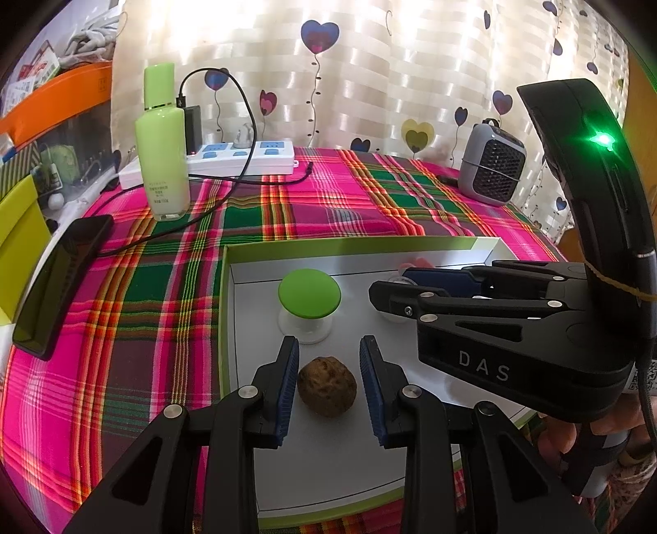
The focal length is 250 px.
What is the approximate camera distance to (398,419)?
0.068 meters

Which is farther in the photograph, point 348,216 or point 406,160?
point 406,160

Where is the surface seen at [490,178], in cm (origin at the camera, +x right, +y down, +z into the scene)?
(25.9, -16.0, 31.9)

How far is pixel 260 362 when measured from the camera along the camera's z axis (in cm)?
13.2

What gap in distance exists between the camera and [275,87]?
0.331m

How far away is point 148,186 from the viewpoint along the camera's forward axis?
17.8 centimetres

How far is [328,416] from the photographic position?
108mm

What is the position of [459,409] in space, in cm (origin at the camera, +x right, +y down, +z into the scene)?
(4.2, 4.2, 6.6)

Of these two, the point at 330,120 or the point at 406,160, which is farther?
the point at 406,160

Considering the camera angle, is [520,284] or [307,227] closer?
[520,284]

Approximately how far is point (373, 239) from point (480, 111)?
0.531m

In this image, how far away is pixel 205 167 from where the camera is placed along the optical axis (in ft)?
0.874

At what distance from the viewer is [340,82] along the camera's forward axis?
0.334m

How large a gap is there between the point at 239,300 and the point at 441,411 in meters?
0.134

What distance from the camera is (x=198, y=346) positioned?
0.433 ft

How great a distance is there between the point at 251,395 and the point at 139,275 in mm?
156

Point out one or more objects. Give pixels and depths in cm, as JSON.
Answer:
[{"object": "tray", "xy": [352, 245], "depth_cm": 16.7}, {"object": "walnut", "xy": [327, 392], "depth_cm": 10.4}]

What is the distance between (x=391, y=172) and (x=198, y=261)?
0.313 meters
